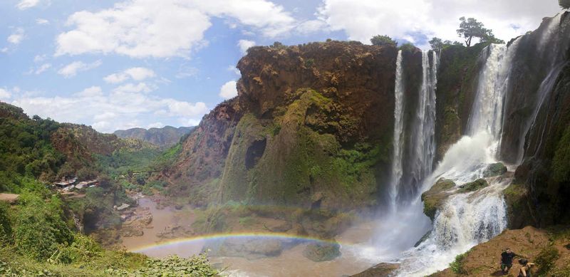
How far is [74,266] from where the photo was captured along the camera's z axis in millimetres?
10734

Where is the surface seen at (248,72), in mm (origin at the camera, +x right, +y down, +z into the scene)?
(-4214, -7610, 40938)

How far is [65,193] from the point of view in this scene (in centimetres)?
3669

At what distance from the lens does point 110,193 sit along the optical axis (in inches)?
1812

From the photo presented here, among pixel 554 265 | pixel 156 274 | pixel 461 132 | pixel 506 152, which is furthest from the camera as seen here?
pixel 461 132

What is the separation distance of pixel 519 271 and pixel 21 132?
4397 cm

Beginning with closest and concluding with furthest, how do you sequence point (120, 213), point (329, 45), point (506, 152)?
point (506, 152) → point (329, 45) → point (120, 213)

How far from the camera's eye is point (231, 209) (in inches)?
1340

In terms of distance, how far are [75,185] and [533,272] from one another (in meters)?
42.3

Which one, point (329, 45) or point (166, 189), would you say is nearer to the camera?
point (329, 45)

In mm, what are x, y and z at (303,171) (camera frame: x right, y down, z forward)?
(1682, 3034, 33000)

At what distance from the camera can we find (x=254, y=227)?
29703 mm

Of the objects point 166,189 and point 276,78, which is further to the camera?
point 166,189

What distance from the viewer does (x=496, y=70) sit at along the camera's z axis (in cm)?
2819

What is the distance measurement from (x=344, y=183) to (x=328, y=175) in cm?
187

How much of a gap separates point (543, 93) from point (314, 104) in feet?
62.4

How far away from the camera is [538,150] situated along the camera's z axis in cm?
1752

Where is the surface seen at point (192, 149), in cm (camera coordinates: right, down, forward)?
(-1802, 209, 6962)

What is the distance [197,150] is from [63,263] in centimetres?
5393

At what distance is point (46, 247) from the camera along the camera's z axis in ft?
45.8

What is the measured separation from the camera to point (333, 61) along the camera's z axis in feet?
119

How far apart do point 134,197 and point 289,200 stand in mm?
38135

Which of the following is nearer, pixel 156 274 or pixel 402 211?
pixel 156 274
